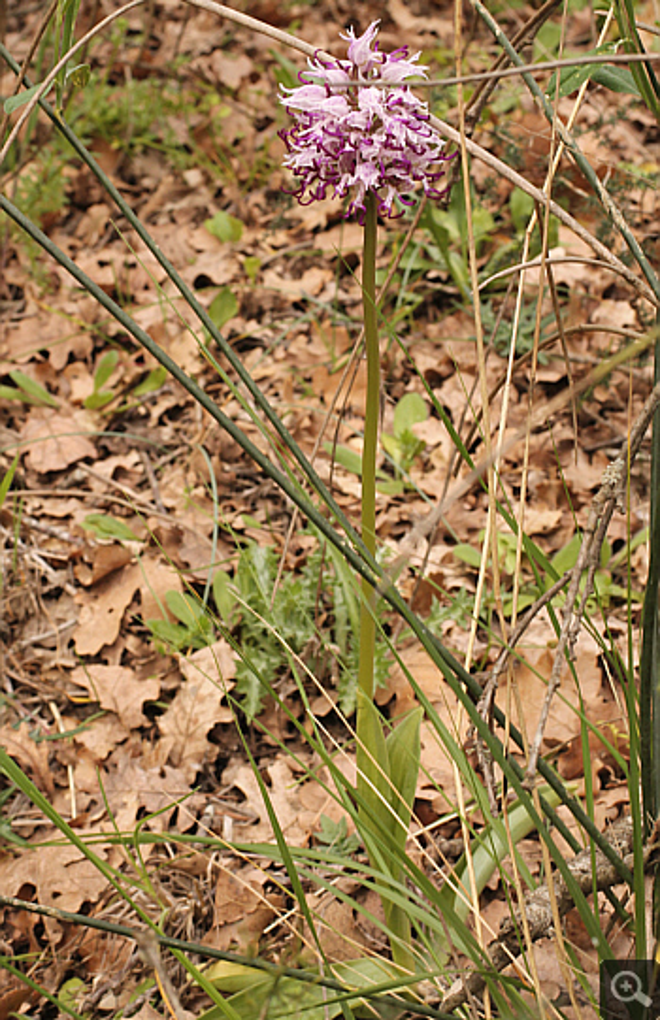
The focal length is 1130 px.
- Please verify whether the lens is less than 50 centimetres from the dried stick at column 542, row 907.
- yes
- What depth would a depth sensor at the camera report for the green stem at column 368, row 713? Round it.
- ~42 centimetres
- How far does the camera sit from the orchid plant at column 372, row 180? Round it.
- ~37 centimetres
